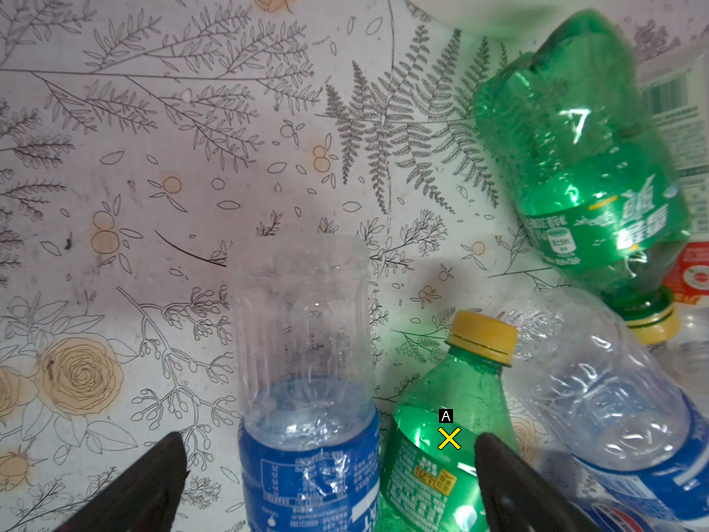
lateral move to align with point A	0.054 meters to the right.
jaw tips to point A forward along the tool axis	0.029 meters.
